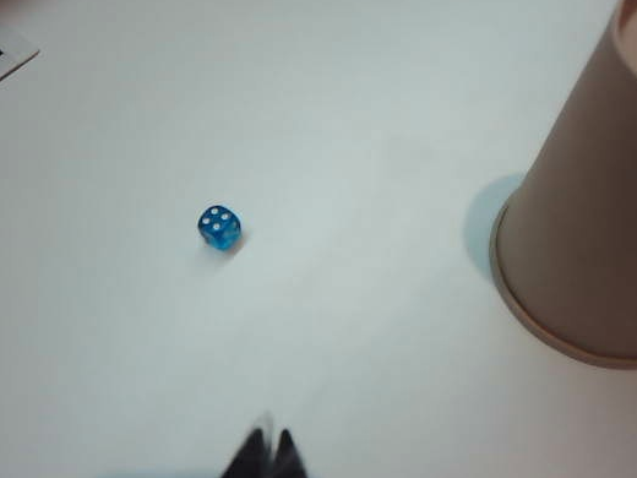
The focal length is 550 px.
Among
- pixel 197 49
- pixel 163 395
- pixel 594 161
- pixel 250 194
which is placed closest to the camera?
pixel 594 161

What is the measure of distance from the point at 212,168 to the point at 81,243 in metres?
0.06

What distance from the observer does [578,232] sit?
143 mm

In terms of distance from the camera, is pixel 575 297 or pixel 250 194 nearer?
pixel 575 297

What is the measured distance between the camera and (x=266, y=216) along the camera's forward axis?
21.5cm

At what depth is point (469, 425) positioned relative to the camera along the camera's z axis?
16.8 centimetres

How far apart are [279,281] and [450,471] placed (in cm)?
8.2

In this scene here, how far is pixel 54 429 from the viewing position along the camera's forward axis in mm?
180

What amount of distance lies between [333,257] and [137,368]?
0.08 metres

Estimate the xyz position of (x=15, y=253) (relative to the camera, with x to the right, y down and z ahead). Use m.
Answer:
(-0.117, 0.005, 0.217)

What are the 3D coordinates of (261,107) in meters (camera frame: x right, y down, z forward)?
(-0.025, -0.058, 0.245)

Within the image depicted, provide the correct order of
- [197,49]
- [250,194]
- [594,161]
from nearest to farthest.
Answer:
[594,161] < [250,194] < [197,49]

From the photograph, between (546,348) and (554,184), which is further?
(546,348)

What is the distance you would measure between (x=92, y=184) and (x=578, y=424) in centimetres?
19.8

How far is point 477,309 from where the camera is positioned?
18.7 centimetres

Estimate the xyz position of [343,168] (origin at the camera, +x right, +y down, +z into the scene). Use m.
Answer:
(0.010, -0.028, 0.223)

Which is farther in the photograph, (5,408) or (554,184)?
(5,408)

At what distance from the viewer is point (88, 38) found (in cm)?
28.0

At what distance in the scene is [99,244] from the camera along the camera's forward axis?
21.5cm

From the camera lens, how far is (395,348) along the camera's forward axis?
0.18 meters

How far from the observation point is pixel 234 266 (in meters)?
0.20

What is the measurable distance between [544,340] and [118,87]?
0.692 feet

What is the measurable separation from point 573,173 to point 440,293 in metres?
0.07
